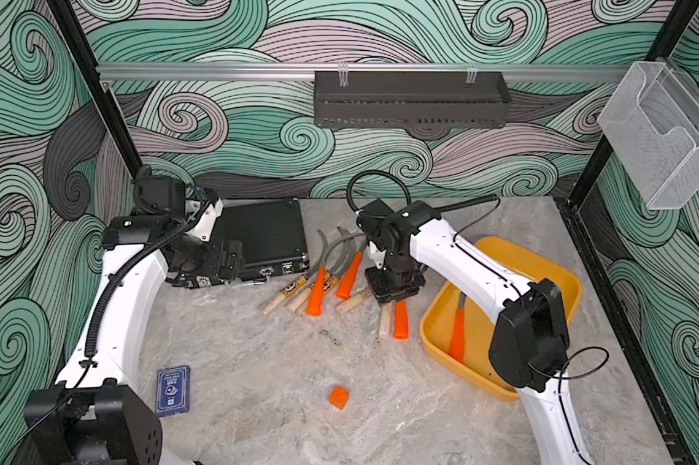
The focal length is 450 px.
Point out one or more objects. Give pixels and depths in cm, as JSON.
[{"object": "small orange block", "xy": [337, 397], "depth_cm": 86.0}, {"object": "blue card pack", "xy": [172, 383], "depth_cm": 88.2}]
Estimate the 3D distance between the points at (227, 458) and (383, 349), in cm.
36.6
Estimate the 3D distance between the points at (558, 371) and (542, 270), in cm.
46.9
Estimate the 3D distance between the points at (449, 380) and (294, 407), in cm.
31.6
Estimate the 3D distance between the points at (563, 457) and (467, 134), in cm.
75.8
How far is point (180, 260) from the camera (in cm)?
65.9
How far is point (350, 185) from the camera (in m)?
0.840
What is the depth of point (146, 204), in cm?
62.2
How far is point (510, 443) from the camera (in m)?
0.829
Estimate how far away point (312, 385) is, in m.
0.903
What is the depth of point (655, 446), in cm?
82.8
